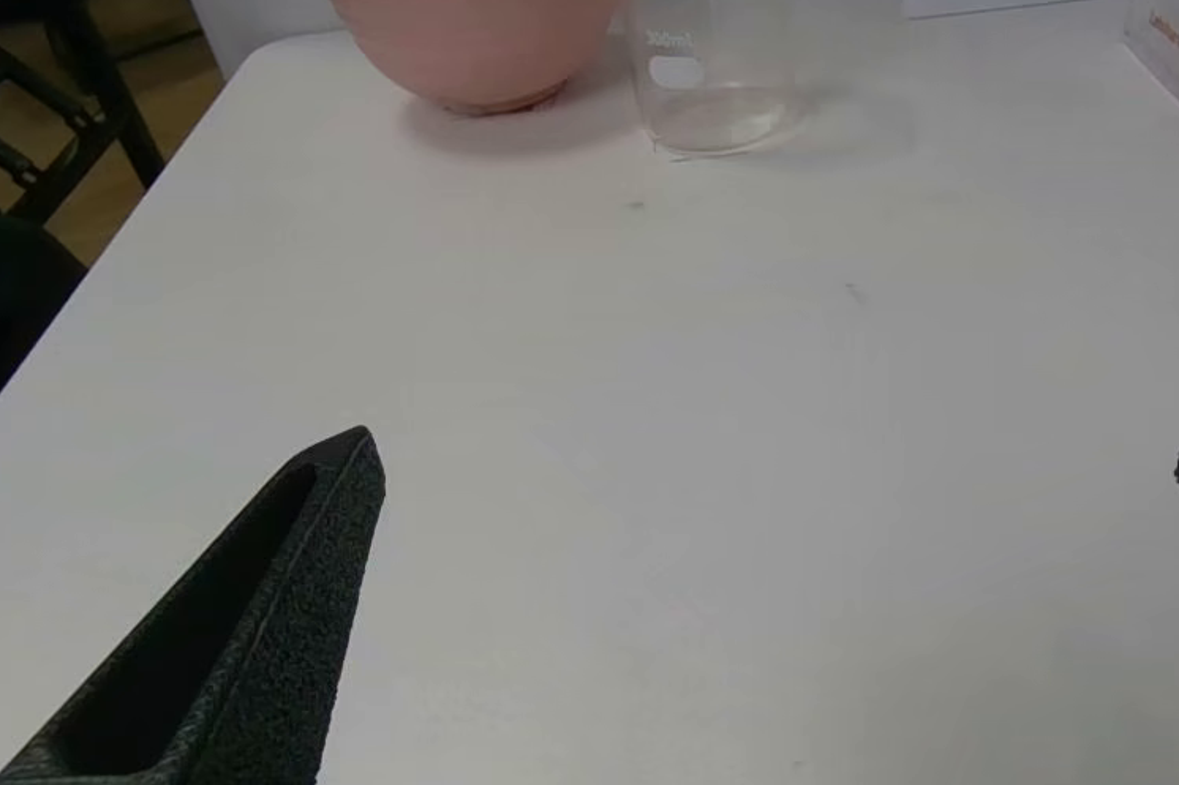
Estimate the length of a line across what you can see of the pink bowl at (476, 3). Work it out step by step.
Actual size ≈ 12.3 cm
Edge pixels: (343, 20), (610, 20)
Size in the image = 610 - 343 = 267 px
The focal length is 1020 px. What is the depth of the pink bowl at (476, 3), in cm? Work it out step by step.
Depth = focal length × actual size / size in the image = 1020 × 12.3 / 267 = 47.0 cm
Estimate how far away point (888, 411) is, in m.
0.320
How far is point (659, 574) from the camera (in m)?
0.285
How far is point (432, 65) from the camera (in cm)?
47.5
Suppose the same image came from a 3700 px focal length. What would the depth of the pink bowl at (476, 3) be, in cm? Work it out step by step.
Depth = focal length × actual size / size in the image = 3700 × 12.3 / 267 = 170.4 cm
